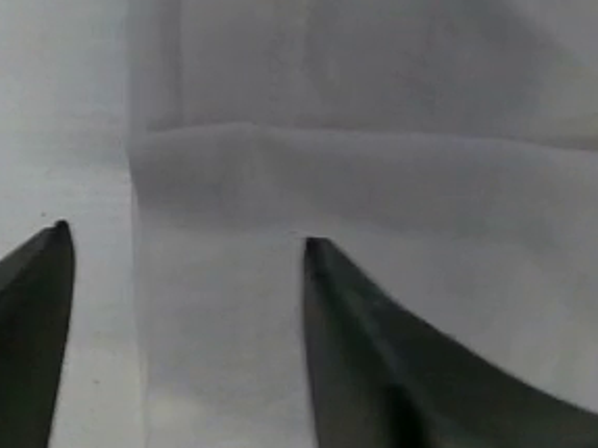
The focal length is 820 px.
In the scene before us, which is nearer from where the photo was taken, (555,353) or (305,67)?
(305,67)

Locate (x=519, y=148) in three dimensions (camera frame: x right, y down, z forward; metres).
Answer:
(0.045, -0.016, 0.173)

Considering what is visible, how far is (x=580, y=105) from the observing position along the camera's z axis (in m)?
0.168

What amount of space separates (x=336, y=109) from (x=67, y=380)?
0.100 meters

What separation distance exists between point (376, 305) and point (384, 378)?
0.025 meters

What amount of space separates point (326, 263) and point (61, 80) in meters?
0.079

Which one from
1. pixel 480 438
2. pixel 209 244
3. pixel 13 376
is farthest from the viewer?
pixel 209 244

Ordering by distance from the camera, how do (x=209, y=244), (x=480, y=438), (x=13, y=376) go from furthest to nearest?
(x=209, y=244)
(x=13, y=376)
(x=480, y=438)

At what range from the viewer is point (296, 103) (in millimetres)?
171

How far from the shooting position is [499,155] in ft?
0.571

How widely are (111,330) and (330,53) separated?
3.45 inches

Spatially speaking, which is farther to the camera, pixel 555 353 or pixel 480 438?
pixel 555 353

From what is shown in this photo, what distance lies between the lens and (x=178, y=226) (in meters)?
0.186

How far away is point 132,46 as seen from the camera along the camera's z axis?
0.167 m

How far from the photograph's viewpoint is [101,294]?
19.6cm

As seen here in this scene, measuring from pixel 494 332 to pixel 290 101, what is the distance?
7.2 cm

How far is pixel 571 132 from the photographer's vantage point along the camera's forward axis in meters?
0.171

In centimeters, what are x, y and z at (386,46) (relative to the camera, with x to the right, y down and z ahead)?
(1.7, -3.6, 16.5)

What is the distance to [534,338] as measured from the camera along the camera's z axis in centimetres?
19.3

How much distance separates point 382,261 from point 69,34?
0.085 metres

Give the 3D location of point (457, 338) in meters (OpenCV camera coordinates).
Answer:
(0.036, 0.026, 0.195)

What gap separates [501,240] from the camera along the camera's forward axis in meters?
0.183
